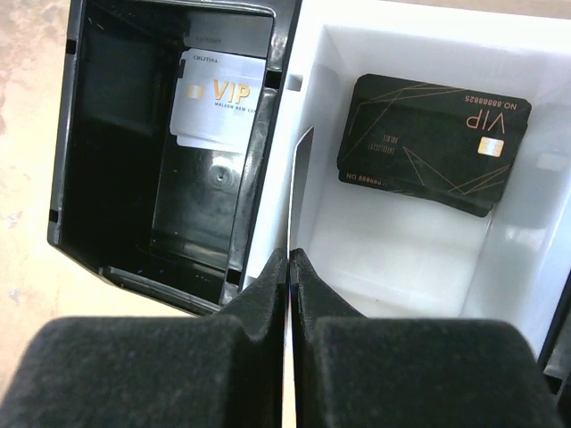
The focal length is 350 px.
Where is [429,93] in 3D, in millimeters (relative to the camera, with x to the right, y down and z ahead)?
(73, -66, 183)

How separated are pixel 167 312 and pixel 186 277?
0.06m

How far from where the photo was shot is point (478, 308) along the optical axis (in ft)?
0.61

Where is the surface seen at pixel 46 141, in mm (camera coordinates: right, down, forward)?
(-203, -64, 287)

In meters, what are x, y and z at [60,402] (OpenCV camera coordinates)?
(-0.020, 0.016, 0.030)

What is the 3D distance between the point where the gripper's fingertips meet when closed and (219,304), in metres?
0.07

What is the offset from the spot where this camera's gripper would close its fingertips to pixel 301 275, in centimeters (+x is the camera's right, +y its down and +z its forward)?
(0.4, 0.2, -4.1)

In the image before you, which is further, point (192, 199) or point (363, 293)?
point (192, 199)

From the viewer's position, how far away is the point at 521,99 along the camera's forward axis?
0.17 meters

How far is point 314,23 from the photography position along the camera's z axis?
5.79 inches

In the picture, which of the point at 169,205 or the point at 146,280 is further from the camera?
the point at 169,205

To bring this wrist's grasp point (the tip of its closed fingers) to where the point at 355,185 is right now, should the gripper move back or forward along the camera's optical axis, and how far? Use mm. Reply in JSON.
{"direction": "forward", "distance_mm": 61}

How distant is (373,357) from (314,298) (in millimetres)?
60

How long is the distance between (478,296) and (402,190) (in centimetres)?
7.0

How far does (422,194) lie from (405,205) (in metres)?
0.01

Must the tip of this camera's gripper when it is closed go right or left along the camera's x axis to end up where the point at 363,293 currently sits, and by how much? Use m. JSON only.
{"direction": "right", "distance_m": 0.046}

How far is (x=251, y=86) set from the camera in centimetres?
22.0

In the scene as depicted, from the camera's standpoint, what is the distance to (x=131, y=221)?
0.25 m

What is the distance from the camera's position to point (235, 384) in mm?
36

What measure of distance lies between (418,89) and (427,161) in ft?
0.13

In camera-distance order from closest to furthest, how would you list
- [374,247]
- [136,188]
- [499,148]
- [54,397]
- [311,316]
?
[54,397]
[311,316]
[499,148]
[374,247]
[136,188]

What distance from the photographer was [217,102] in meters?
0.23

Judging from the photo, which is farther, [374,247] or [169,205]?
[169,205]

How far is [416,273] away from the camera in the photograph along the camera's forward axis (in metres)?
0.21

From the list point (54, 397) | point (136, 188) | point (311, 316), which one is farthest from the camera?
point (136, 188)

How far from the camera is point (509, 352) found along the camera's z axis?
0.106ft

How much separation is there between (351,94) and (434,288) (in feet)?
0.40
